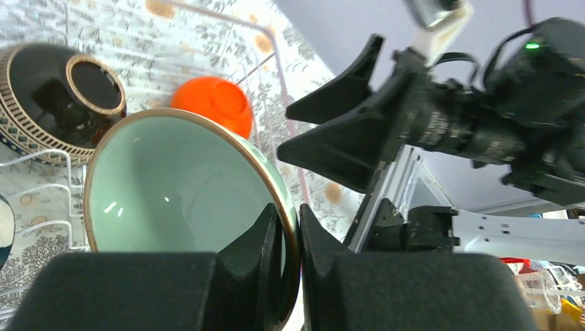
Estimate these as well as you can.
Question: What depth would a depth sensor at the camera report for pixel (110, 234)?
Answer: roughly 166 mm

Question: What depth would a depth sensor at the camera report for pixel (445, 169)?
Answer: roughly 767 mm

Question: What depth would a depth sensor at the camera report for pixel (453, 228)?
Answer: roughly 441 mm

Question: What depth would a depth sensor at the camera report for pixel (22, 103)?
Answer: roughly 218 mm

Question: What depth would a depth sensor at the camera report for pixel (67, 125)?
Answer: roughly 235 mm

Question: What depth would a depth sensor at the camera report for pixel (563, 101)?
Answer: roughly 200 mm

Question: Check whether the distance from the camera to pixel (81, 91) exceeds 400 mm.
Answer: no

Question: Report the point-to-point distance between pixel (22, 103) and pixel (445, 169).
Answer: roughly 811 mm

